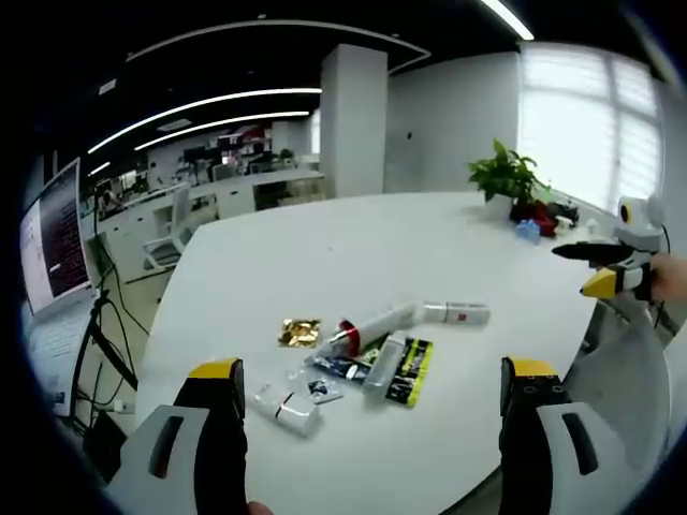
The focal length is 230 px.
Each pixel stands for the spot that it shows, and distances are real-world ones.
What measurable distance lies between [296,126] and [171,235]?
5323 millimetres

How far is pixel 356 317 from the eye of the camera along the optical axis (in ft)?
1.27

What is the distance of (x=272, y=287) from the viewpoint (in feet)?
1.50

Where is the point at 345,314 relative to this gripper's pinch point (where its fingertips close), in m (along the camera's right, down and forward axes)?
(-0.033, 0.037, 0.268)

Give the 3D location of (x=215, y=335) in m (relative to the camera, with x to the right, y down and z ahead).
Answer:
(-0.262, 0.123, 0.321)

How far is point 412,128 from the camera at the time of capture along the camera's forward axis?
9.530ft

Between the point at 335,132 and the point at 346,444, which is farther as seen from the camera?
the point at 335,132

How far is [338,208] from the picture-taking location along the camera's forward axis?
3.312ft

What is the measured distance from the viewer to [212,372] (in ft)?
0.26

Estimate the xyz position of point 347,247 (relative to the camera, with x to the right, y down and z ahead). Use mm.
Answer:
(-51, -49, 639)

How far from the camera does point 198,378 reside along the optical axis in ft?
0.23

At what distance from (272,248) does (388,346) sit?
1.590 feet

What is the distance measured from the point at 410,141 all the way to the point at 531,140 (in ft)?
6.07

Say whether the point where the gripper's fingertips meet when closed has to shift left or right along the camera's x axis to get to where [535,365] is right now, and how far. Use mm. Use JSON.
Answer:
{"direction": "right", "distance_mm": 89}

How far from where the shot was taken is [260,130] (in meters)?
4.77

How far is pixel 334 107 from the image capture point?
2269 mm

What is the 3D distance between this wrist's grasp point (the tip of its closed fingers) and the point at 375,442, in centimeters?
16.3

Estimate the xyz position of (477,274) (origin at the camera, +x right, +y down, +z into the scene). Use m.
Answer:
(0.276, 0.023, 0.516)

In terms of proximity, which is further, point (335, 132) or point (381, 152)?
point (381, 152)

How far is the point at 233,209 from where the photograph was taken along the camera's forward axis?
196.2 cm

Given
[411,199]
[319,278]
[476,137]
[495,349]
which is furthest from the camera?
[476,137]

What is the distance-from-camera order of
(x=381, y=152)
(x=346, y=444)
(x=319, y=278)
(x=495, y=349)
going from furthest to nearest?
1. (x=381, y=152)
2. (x=319, y=278)
3. (x=495, y=349)
4. (x=346, y=444)

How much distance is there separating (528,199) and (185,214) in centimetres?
235.6

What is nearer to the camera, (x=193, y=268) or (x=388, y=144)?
(x=193, y=268)

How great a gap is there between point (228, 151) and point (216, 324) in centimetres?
490.5

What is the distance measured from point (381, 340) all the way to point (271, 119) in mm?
6383

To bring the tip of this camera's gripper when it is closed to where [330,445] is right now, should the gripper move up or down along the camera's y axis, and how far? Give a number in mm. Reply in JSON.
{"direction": "down", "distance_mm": 149}
